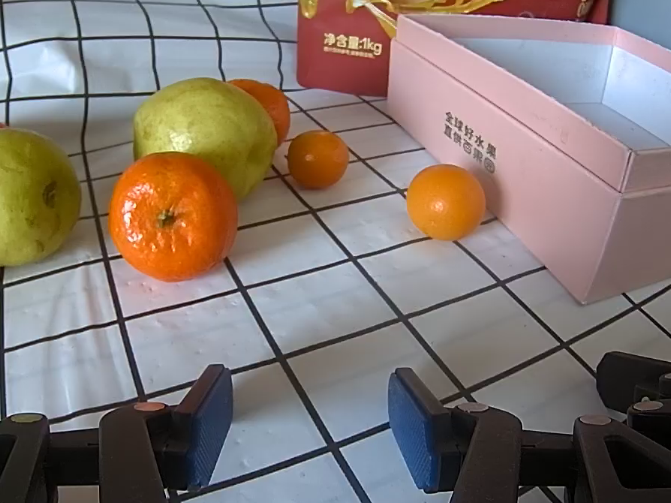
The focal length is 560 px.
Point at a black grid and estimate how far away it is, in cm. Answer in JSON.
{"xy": [64, 323], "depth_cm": 19.6}
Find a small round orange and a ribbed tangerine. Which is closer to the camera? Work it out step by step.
Small round orange: pixel (446, 202), depth ≈ 22.6 cm
Ribbed tangerine: pixel (174, 216), depth ≈ 19.3 cm
Comparison: 19.3 < 22.6
Answer: ribbed tangerine
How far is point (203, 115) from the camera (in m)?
0.225
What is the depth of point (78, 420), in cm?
15.9
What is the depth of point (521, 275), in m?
0.221
